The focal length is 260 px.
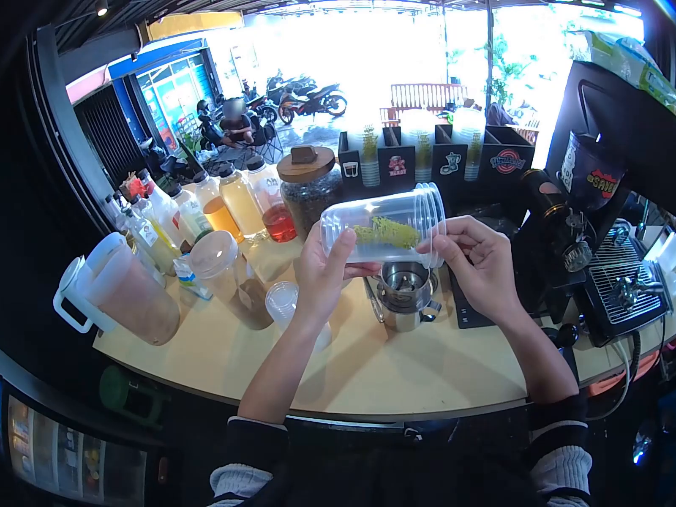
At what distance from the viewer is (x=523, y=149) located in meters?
0.401

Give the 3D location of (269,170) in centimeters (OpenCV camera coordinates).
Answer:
(-16.0, -19.2, 56.6)

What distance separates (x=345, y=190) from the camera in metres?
0.541

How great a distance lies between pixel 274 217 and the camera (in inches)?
26.19

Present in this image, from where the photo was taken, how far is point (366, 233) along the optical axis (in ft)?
0.811

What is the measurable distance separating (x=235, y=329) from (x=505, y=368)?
0.556 m

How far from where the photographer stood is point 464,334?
0.423 meters

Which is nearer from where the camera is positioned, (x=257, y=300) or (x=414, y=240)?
(x=414, y=240)

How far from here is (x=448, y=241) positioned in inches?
8.70

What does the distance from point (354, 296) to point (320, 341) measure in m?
0.120

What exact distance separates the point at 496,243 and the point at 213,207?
25.44 inches

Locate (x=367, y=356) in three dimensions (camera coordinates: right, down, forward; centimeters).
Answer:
(5.2, 18.3, 43.5)

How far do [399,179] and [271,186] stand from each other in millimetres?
331

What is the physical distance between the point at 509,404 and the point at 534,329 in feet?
0.788

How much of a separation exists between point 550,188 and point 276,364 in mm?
523

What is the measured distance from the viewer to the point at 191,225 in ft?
2.225

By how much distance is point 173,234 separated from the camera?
2.242 feet

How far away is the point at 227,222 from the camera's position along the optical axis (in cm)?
71.0

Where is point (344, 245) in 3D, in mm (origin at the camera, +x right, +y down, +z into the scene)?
(6, -7, 242)
